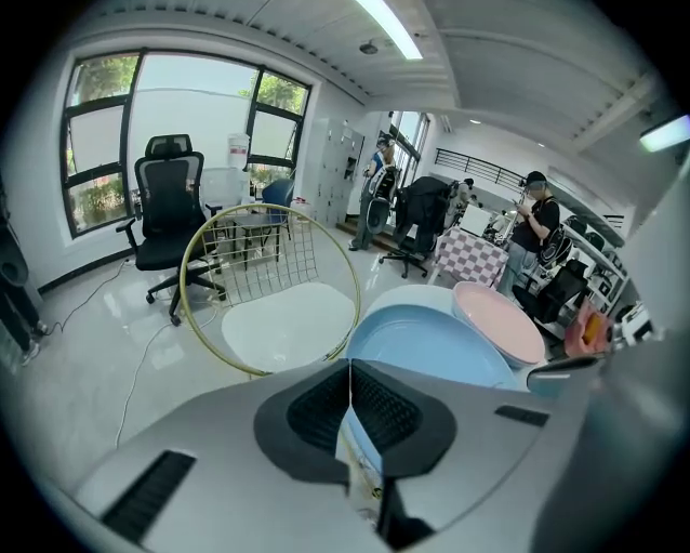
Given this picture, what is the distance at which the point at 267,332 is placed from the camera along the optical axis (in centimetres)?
40.1

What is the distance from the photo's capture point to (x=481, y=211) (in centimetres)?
122.9

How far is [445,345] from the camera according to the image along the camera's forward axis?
193 mm

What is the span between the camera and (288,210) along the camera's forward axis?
55.6 cm

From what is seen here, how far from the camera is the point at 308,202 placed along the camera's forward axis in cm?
254.1

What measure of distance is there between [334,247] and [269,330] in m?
1.895

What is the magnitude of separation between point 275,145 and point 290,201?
5.865 ft

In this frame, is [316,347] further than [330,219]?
No

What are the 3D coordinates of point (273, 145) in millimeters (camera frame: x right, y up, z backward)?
(-1165, 2122, -2120)

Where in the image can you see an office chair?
[172, 216]

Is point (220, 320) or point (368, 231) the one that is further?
point (368, 231)

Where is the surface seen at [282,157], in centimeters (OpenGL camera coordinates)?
(-106.3, 203.5, -234.8)

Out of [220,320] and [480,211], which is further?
[480,211]

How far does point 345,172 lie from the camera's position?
2.600m

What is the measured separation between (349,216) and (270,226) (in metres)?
2.208

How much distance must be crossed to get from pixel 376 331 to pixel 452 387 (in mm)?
156

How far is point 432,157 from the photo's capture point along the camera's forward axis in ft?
17.479

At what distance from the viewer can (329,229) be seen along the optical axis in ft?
9.443
